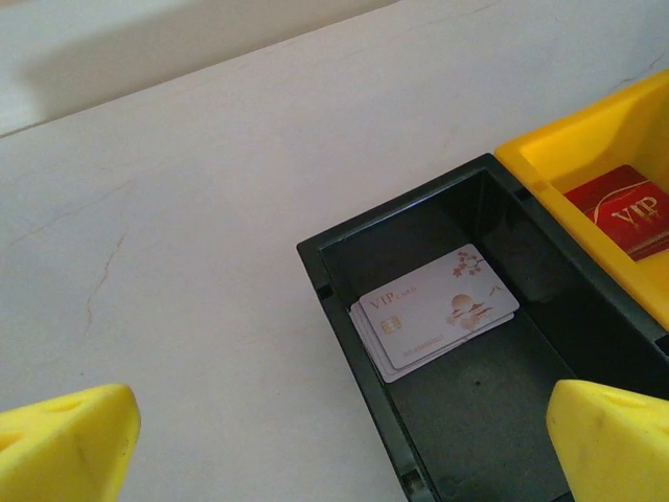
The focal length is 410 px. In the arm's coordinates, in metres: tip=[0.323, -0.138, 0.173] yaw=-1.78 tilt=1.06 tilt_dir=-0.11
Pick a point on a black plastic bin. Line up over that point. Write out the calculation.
Black plastic bin: at (461, 426)
Spot straight below the gripper: (381, 456)
Offset right in the image ≈ 0.039 m
Offset up in the image ≈ 0.025 m
Image right, in the arm's axes = (cos(yaw), sin(yaw)) = (cos(-1.78), sin(-1.78)) = (-0.208, -0.978)
Image up, in the arm's axes = (-sin(yaw), cos(yaw)) = (0.978, -0.208)
Move = offset right * image right + offset up * image up = 0.039 * (-0.208, -0.978) + 0.025 * (0.978, -0.208) = (0.016, -0.043) m
Target = tip + move = (0.323, -0.138) + (0.016, -0.043) = (0.339, -0.181) m
Length of the move = sqrt(0.016^2 + (-0.043)^2) = 0.046 m
Lined up already (within 0.02 m)? 0.046 >= 0.02, so no
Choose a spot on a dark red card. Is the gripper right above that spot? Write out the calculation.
Dark red card: at (625, 204)
Spot straight below the gripper: (381, 456)
Offset right in the image ≈ 0.163 m
Offset up in the image ≈ 0.148 m
Image right, in the arm's axes = (cos(yaw), sin(yaw)) = (cos(-1.78), sin(-1.78)) = (-0.208, -0.978)
Image up, in the arm's axes = (-sin(yaw), cos(yaw)) = (0.978, -0.208)
Move = offset right * image right + offset up * image up = 0.163 * (-0.208, -0.978) + 0.148 * (0.978, -0.208) = (0.111, -0.190) m
Target = tip + move = (0.323, -0.138) + (0.111, -0.190) = (0.434, -0.328) m
Length of the move = sqrt(0.111^2 + (-0.190)^2) = 0.220 m
Lined up (within 0.02 m)? 0.220 >= 0.02, so no
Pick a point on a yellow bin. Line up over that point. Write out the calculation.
Yellow bin: at (623, 130)
Spot straight below the gripper: (381, 456)
Offset right in the image ≈ 0.157 m
Offset up in the image ≈ 0.173 m
Image right, in the arm's axes = (cos(yaw), sin(yaw)) = (cos(-1.78), sin(-1.78)) = (-0.208, -0.978)
Image up, in the arm's axes = (-sin(yaw), cos(yaw)) = (0.978, -0.208)
Move = offset right * image right + offset up * image up = 0.157 * (-0.208, -0.978) + 0.173 * (0.978, -0.208) = (0.137, -0.190) m
Target = tip + move = (0.323, -0.138) + (0.137, -0.190) = (0.460, -0.328) m
Length of the move = sqrt(0.137^2 + (-0.190)^2) = 0.234 m
Lined up already (within 0.02 m)? 0.234 >= 0.02, so no
